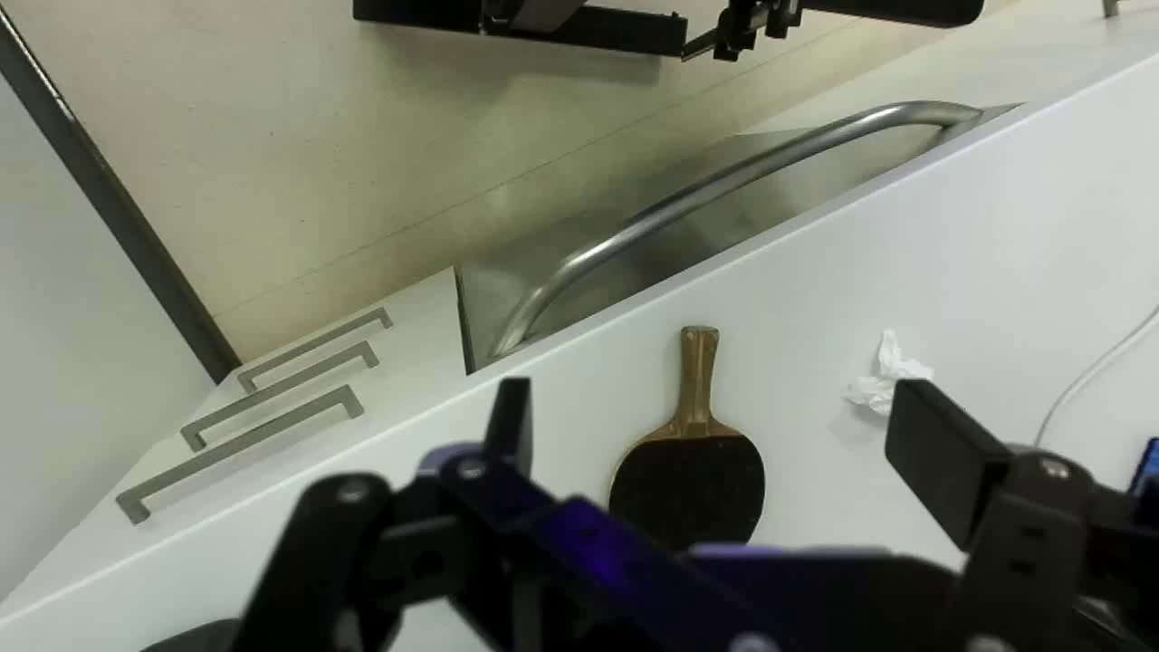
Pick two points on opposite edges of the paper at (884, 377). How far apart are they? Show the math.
Real size ≈ 5.6 cm
Edge pixels: (858, 405), (905, 357)
Apparent size = √((905 − 858)² + (405 − 357)²) = 67 px
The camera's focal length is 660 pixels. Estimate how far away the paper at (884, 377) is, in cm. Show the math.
Distance from the camera = focal length × real size / apparent size = 660 × 5.6 / 67 = 55.2 cm
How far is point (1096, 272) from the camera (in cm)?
59.1
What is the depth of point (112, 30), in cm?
80.6
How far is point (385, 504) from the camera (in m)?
0.106
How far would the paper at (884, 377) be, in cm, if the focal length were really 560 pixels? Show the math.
Distance from the camera = focal length × real size / apparent size = 560 × 5.6 / 67 = 46.8 cm
